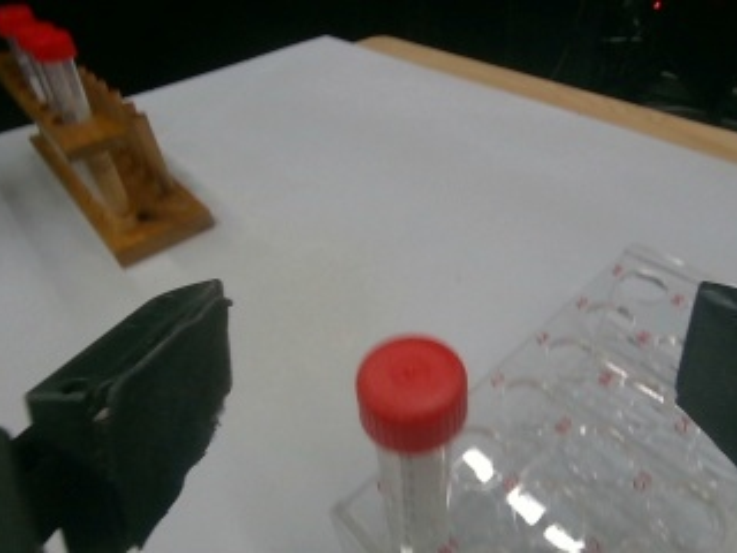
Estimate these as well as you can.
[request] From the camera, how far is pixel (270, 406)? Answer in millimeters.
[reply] 244
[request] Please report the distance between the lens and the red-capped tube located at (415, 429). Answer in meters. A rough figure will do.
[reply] 0.09
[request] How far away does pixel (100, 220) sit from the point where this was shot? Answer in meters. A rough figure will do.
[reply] 0.36
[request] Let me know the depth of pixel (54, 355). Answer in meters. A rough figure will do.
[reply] 0.28
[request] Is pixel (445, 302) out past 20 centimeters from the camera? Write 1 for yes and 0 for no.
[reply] 1
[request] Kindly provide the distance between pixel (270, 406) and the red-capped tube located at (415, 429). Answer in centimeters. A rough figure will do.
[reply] 17
